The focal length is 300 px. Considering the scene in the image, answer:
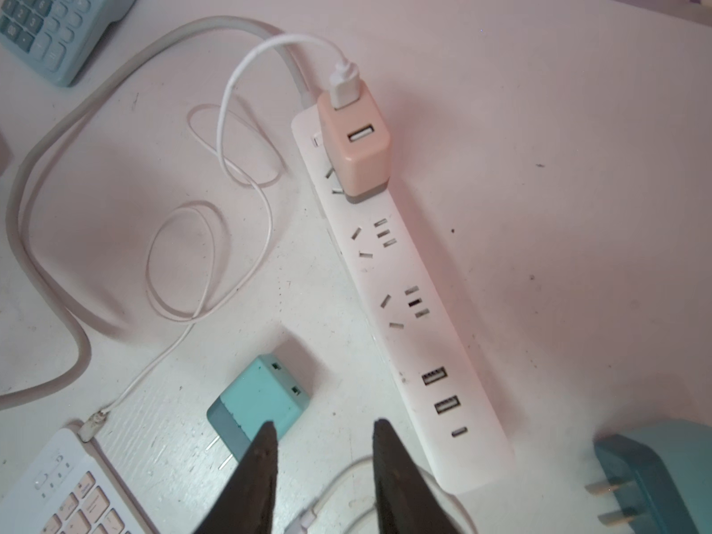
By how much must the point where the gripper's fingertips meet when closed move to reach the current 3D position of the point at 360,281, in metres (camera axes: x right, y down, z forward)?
(0.010, -0.043, 0.080)

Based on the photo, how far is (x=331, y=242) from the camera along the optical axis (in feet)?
0.674

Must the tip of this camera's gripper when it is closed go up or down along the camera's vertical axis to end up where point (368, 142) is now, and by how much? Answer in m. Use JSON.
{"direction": "up", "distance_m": 0.105}

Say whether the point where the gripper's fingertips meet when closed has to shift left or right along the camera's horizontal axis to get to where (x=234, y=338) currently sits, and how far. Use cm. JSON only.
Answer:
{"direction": "left", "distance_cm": 7.5}

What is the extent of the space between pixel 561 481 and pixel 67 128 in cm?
43.4

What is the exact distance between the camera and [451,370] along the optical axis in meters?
0.164

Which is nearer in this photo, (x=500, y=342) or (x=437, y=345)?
(x=437, y=345)

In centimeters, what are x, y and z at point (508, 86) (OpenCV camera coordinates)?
(10.4, -11.6, 21.8)

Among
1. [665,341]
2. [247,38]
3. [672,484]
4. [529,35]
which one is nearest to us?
[672,484]

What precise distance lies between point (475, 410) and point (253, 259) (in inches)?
6.32

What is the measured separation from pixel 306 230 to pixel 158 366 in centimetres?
13.7

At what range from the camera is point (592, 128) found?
0.207 m

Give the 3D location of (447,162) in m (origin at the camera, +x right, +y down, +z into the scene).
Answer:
(0.061, -0.067, 0.210)

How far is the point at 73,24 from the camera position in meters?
0.238

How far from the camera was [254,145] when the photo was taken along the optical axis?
0.225 metres

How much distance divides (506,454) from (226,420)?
5.84 inches

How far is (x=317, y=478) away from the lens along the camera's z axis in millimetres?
179

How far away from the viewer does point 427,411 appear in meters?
0.159

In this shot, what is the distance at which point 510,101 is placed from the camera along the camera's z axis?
21.5 cm

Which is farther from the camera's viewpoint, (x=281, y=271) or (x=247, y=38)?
(x=247, y=38)

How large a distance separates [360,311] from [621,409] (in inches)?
5.88

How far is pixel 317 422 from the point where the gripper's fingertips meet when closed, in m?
0.100

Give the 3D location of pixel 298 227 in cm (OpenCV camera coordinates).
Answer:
(-4.2, -2.6, 21.0)

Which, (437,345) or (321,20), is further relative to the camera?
(321,20)

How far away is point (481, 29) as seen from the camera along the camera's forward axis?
228mm

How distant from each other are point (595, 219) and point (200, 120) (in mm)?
288

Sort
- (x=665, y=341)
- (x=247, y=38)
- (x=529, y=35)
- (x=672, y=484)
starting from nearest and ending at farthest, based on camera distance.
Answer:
(x=672, y=484) → (x=665, y=341) → (x=529, y=35) → (x=247, y=38)
